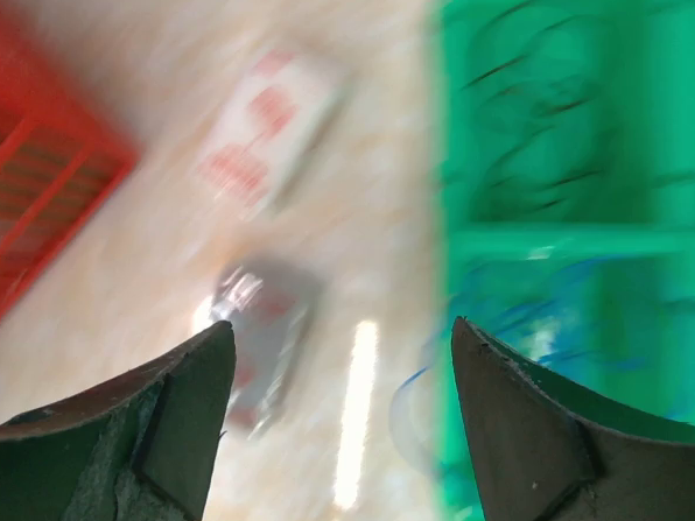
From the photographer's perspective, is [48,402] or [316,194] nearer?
[316,194]

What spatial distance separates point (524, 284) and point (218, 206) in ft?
0.763

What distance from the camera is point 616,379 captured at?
269mm

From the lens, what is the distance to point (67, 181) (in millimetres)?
321

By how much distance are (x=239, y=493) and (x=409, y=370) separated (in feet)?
0.529

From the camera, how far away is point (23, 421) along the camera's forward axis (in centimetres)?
7.1

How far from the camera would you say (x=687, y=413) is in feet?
0.691

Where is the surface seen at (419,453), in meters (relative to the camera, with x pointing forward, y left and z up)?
(0.315, -0.050, -0.135)

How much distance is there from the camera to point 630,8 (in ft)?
0.803

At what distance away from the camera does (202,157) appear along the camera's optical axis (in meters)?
0.331

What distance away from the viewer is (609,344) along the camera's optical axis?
0.906 feet

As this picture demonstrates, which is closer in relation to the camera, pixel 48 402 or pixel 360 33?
pixel 360 33

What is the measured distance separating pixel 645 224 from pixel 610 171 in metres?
0.063

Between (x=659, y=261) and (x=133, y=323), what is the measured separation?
1.183ft

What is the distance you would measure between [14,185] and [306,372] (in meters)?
0.225

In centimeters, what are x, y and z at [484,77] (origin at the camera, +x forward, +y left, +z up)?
(31.7, -9.5, 12.8)

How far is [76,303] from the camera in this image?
38.1cm

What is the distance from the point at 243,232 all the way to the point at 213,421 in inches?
9.52

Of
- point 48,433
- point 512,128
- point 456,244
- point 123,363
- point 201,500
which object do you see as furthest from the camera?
point 123,363

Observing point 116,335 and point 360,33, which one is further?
point 116,335

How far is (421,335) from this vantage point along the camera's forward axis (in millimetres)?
320

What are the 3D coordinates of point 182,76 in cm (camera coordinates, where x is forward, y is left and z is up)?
(37.1, 13.3, 14.9)

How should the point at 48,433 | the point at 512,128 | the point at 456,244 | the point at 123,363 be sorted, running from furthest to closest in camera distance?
the point at 123,363 > the point at 512,128 > the point at 456,244 > the point at 48,433
